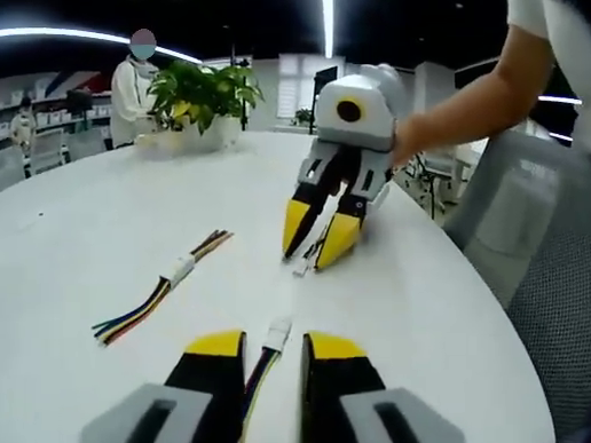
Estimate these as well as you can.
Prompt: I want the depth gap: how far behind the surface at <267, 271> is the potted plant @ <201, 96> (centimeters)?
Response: 41.8

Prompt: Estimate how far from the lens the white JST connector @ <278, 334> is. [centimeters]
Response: 12.7

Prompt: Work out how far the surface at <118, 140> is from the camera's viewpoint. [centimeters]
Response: 116.6

